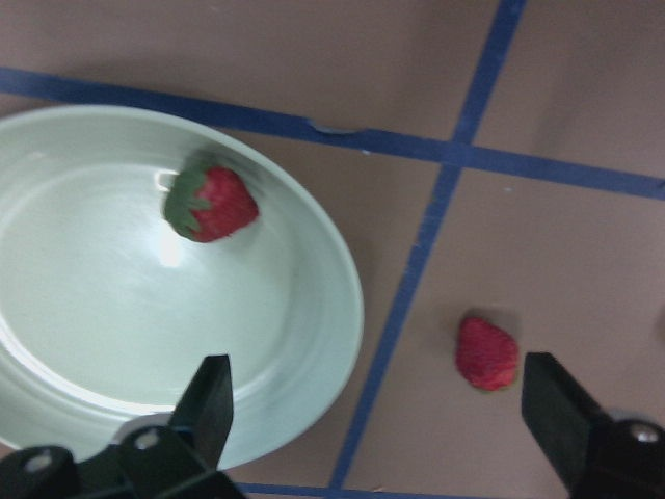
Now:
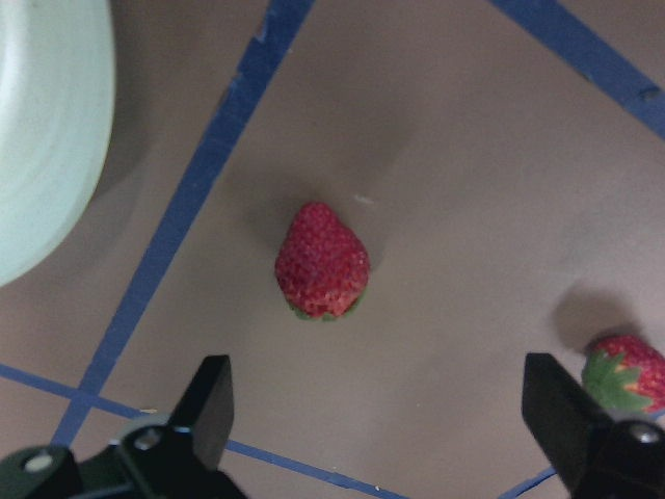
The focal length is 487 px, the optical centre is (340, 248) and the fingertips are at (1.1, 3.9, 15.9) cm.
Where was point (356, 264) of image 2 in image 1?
[511, 350]
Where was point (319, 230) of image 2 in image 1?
[481, 336]
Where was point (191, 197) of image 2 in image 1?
[390, 339]
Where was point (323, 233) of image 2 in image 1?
[484, 337]
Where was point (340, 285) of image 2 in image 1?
[505, 367]
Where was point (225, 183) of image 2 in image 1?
[409, 325]
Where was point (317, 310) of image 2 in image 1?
[495, 386]
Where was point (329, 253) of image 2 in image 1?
[493, 349]
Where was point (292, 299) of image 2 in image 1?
[476, 384]
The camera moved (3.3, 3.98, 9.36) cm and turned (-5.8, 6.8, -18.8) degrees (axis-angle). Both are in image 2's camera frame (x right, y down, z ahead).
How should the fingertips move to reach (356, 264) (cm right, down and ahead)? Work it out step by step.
Match in image 1: (511, 350)
Lens distortion: small
With the camera's turn undone = (511, 350) rotated by (5.8, -6.8, 18.8) degrees = (415, 336)
Disparity in y = 336 − 264 = 72 px
Pixels from centre = 336 − 248 = 88 px
Depth = (focal length × move down − pixels from centre × move ahead) / disparity = (487 × 3.98 − 88 × 9.36) / 72 = (1938.26 − 823.68) / 72 = 1114.58 / 72 = 15.5 cm
Right of the camera = (x − centre x) × depth / focal length = (356 − 340) × 15.5 / 487 = 0.5 cm
Down from the camera = (y − centre y) × depth / focal length = (264 − 248) × 15.5 / 487 = 0.5 cm
From the fingertips = (right, down, depth) − fingertips = (0.5, 0.5, 15.5) − (1.1, 3.9, 15.9) = (-0.6, -3.4, -0.4) cm
Would closing now pinch that exact spot? no
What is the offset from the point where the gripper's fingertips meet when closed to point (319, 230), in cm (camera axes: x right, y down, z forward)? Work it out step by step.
Match in image 1: (481, 336)
Lens distortion: small
With the camera's turn undone = (481, 336) rotated by (5.8, -6.8, 18.8) degrees = (393, 315)
Disparity in y = 315 − 230 = 85 px
Pixels from centre = 315 − 248 = 67 px
Depth = (focal length × move down − pixels from centre × move ahead) / disparity = (487 × 3.98 − 67 × 9.36) / 85 = (1938.26 − 627.12) / 85 = 1311.14 / 85 = 15.4 cm
Right of the camera = (x − centre x) × depth / focal length = (319 − 340) × 15.4 / 487 = -0.7 cm
Down from the camera = (y − centre y) × depth / focal length = (230 − 248) × 15.4 / 487 = -0.6 cm
From the fingertips = (right, down, depth) − fingertips = (-0.7, -0.6, 15.4) − (1.1, 3.9, 15.9) = (-1.8, -4.5, -0.5) cm
Would closing now pinch that exact spot? no
